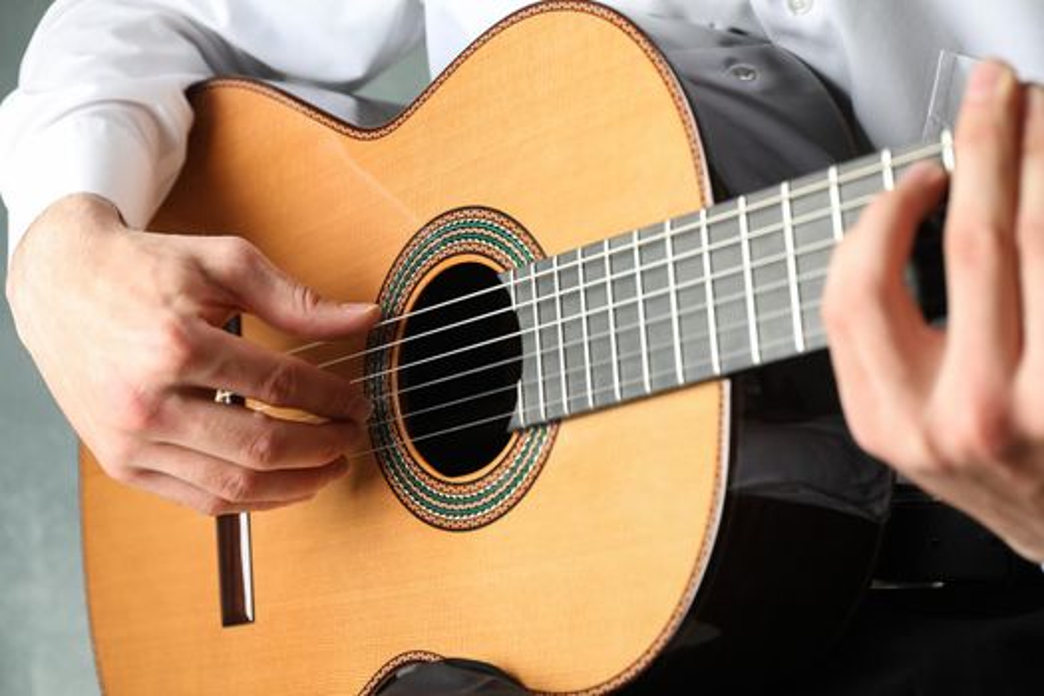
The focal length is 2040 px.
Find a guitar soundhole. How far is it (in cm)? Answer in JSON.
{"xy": [460, 370], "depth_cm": 81.3}
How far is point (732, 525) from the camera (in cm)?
68.7
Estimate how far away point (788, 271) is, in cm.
64.8
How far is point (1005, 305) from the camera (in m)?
0.58
